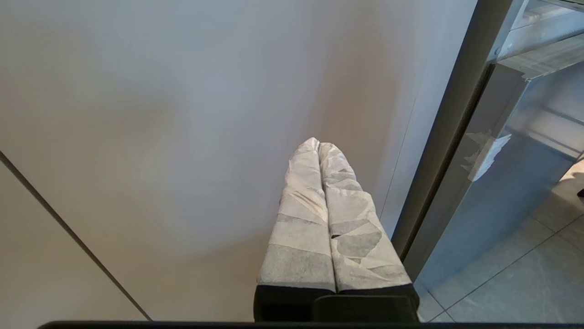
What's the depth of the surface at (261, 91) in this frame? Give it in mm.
306 millimetres
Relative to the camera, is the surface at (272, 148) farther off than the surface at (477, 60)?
No
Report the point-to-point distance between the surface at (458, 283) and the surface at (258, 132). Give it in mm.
935 millimetres
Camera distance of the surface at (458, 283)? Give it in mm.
951 millimetres
